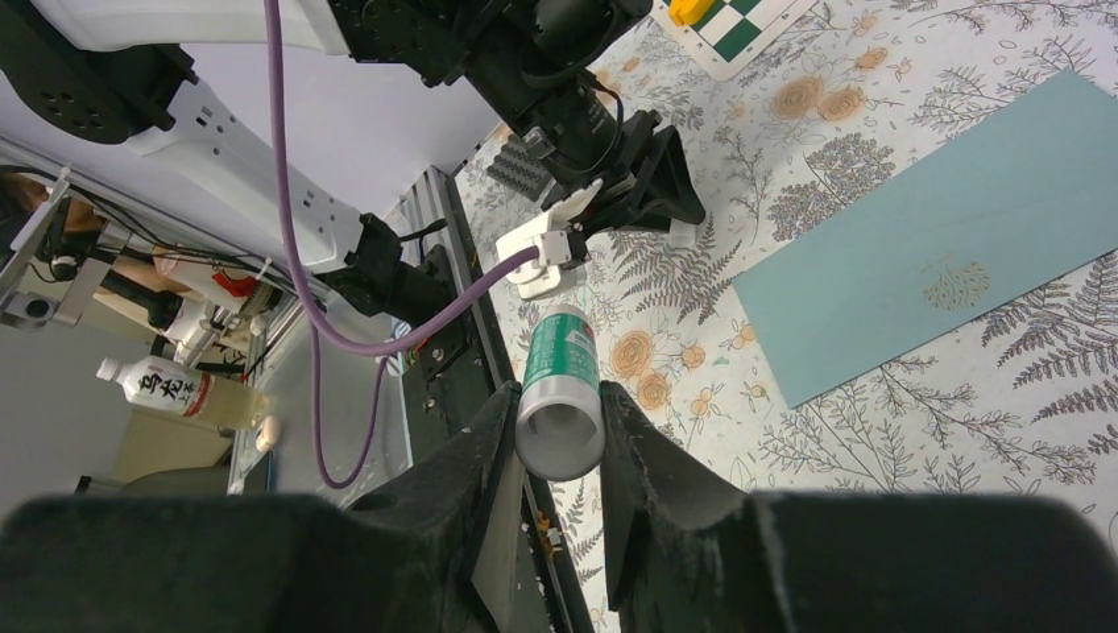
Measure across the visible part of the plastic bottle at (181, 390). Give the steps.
Actual size ≈ 7.2 cm
Endpoints: (175, 414), (187, 368)
Size in pixels = √((187 − 175)² + (414 − 368)²) = 48 px
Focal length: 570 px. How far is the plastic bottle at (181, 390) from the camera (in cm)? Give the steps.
Distance = focal length × actual size ÷ size in pixels = 570 × 7.2 ÷ 48 = 85.5 cm
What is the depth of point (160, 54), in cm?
39.9
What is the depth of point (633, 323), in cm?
46.4
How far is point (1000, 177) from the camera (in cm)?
31.6
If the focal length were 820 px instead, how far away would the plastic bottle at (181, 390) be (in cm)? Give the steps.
Distance = focal length × actual size ÷ size in pixels = 820 × 7.2 ÷ 48 = 123.0 cm
